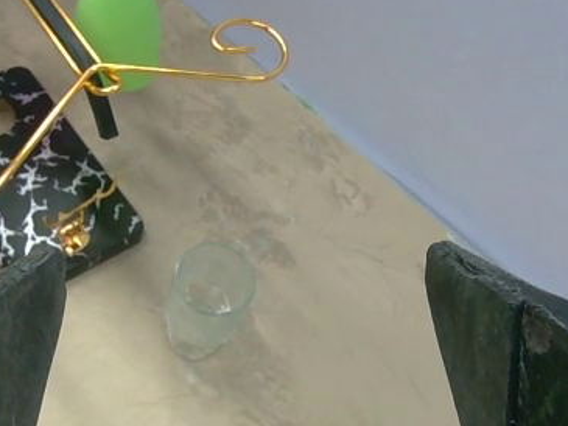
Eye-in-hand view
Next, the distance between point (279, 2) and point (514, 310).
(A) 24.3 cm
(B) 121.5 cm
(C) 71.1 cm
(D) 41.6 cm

(C) 71.1 cm

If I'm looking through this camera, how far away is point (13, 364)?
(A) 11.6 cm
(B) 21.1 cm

(A) 11.6 cm

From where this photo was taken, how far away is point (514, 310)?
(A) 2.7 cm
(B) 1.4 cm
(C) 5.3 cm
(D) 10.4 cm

(D) 10.4 cm

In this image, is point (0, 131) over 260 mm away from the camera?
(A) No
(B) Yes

(B) Yes

